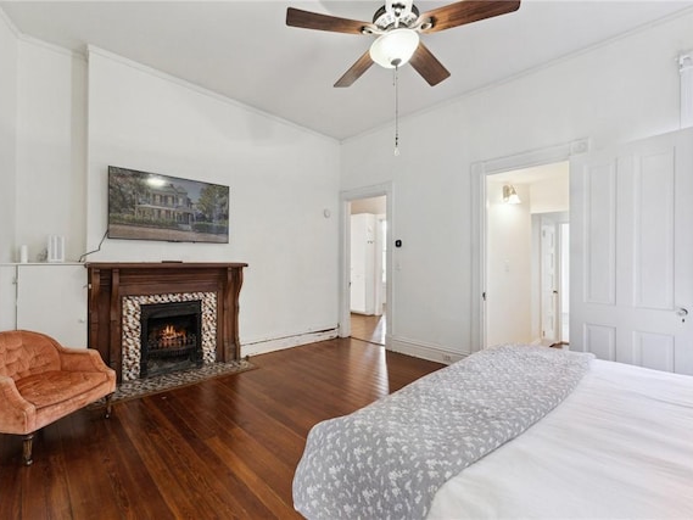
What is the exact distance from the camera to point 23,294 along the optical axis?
2.48 m

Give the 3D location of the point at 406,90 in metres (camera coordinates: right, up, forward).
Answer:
(0.68, 1.94, 3.69)

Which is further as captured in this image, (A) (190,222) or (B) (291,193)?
(B) (291,193)

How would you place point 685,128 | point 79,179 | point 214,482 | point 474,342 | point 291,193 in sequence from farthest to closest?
point 291,193
point 474,342
point 79,179
point 685,128
point 214,482

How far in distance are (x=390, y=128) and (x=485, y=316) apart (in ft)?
9.23

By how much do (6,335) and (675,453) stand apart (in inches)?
145

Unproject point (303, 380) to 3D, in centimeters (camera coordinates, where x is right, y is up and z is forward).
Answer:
(-45, -125, 329)

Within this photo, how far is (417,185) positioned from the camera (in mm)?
4238

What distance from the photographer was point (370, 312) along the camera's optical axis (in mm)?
7581

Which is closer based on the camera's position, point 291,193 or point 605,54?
point 605,54

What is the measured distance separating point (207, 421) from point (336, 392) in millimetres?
1144

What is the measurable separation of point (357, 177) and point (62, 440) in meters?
4.37

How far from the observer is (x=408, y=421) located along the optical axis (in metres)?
1.22

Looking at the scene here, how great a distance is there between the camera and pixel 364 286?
7630mm

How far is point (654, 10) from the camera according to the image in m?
2.55

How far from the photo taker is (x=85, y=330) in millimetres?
2756

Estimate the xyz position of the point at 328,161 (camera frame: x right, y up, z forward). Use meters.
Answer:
(-0.30, 1.58, 5.10)

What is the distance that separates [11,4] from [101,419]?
3291 millimetres

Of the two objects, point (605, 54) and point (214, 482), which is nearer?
point (214, 482)

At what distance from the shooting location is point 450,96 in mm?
3831

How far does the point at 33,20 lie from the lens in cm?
255

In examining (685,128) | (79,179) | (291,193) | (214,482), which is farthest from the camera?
(291,193)

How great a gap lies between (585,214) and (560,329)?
279 centimetres
